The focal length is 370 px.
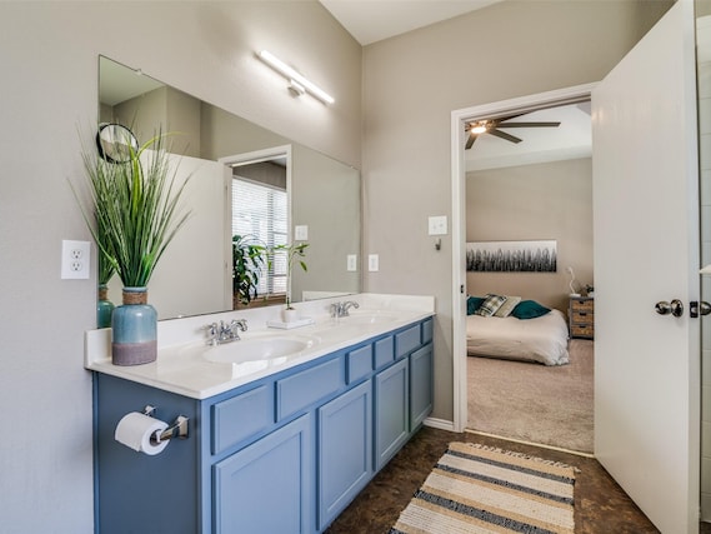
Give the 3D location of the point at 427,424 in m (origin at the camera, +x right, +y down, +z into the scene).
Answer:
(0.49, 1.06, 2.51)

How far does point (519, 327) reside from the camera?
14.2ft

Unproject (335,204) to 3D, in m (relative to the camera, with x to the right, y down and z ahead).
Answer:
(-0.13, -0.42, 2.50)

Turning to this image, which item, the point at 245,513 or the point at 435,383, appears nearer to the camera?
the point at 245,513

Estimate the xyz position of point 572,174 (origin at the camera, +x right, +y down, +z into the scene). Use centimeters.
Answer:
(319, -136, 551)

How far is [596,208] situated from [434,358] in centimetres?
129

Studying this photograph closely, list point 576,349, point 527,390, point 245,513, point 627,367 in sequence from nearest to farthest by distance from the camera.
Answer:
point 245,513 < point 627,367 < point 527,390 < point 576,349

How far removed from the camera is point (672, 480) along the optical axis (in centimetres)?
146

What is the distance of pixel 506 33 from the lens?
2.29 m

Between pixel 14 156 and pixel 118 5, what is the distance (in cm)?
64

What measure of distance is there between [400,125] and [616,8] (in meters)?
1.30

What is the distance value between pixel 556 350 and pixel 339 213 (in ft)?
9.41

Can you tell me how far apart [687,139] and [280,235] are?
5.80 ft

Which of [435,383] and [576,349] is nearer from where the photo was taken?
[435,383]

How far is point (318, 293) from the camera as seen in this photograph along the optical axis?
7.53 feet

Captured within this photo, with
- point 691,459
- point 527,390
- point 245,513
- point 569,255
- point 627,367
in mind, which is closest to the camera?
point 245,513

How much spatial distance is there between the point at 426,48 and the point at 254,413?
2.52 meters

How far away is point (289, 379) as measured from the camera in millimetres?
1225

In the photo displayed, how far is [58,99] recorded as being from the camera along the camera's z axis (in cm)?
111

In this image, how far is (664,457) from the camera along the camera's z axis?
1507 mm

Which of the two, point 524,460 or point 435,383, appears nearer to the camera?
point 524,460

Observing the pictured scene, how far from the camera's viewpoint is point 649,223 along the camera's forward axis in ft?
5.21

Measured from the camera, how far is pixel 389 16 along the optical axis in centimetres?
243
